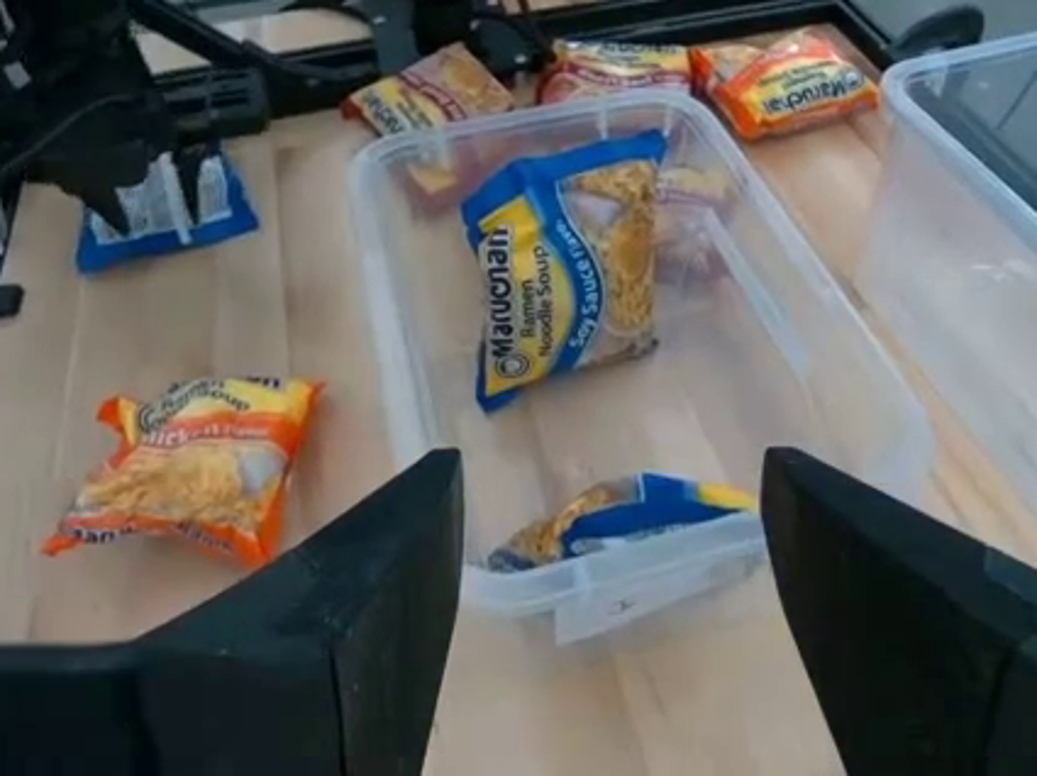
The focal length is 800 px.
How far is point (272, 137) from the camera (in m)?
0.660
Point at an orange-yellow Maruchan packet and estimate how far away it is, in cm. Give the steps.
Location: (189, 481)
Edge pixels: (178, 535), (189, 381)
Span in pixels = √((189 − 178)² + (535 − 381)²) = 154 px
Actual span ≈ 8.2 cm
Distance from the camera = focal length × actual span / span in pixels = 800 × 8.2 / 154 = 42.6 cm
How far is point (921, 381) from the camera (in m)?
0.483
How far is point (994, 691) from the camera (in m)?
0.061
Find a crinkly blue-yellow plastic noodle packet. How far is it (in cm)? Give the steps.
Location: (562, 213)
Edge pixels: (561, 154), (579, 368)
Span in pixels = √((579 − 561)² + (368 − 154)²) = 215 px
Actual span ≈ 12.4 cm
Distance from the camera = focal length × actual span / span in pixels = 800 × 12.4 / 215 = 46.1 cm
